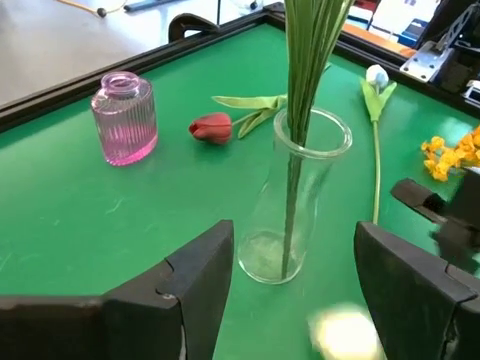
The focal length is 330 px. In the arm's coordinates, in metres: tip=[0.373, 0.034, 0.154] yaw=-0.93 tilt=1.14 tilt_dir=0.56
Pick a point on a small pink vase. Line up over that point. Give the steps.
Small pink vase: pixel (124, 119)
Where the gripper would land: below the picture
Offset right in the picture ≈ -0.121 m
Offset up in the picture ≈ 0.187 m
Picture right, in the arm's axes = (cos(yaw), sin(yaw)) = (cos(-0.93), sin(-0.93)) = (0.598, -0.802)
Picture up, in the arm's axes = (-sin(yaw), cos(yaw)) = (0.802, 0.598)
Move = offset right × picture right + offset up × picture up = -0.121 × (0.598, -0.802) + 0.187 × (0.802, 0.598) = (0.078, 0.209) m
New position = tip + move = (0.373, 0.034) + (0.078, 0.209) = (0.451, 0.243) m
Distance to move = √(0.078² + 0.209²) = 0.223 m
Lined up before moving (within 0.02 m)? 0.223 ≥ 0.02, so no
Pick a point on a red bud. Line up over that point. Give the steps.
Red bud: pixel (211, 127)
Where the gripper would land: below the picture
Offset right in the picture ≈ -0.044 m
Offset up in the picture ≈ 0.231 m
Picture right, in the arm's axes = (cos(yaw), sin(yaw)) = (cos(-0.93), sin(-0.93)) = (0.598, -0.802)
Picture up, in the arm's axes = (-sin(yaw), cos(yaw)) = (0.802, 0.598)
Move = offset right × picture right + offset up × picture up = -0.044 × (0.598, -0.802) + 0.231 × (0.802, 0.598) = (0.159, 0.173) m
New position = tip + move = (0.373, 0.034) + (0.159, 0.173) = (0.532, 0.207) m
Distance to move = √(0.159² + 0.173²) = 0.235 m
Lined up before moving (within 0.02 m)? 0.235 ≥ 0.02, so no
